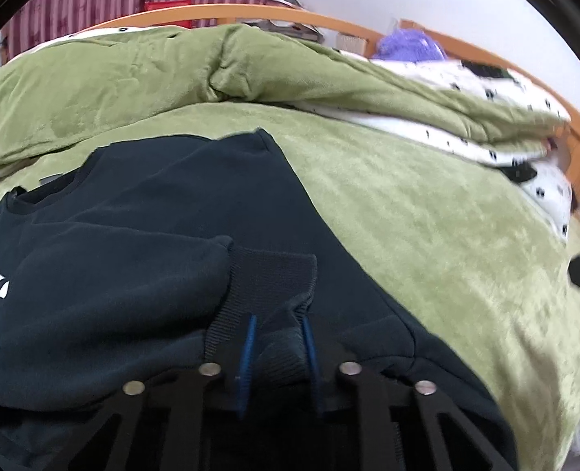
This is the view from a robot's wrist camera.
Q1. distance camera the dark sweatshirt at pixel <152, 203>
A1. The estimated depth of the dark sweatshirt at pixel <152, 203> from the camera is 181 mm.

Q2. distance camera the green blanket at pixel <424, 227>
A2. The estimated depth of the green blanket at pixel <424, 227> from the camera is 226 mm.

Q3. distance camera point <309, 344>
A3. The estimated depth of point <309, 344> from the camera is 91 mm.

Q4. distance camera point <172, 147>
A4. The estimated depth of point <172, 147> from the camera is 249 mm.

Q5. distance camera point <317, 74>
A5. The estimated depth of point <317, 74> from the camera is 361 mm.

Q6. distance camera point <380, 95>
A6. The estimated depth of point <380, 95> from the camera is 375 mm.

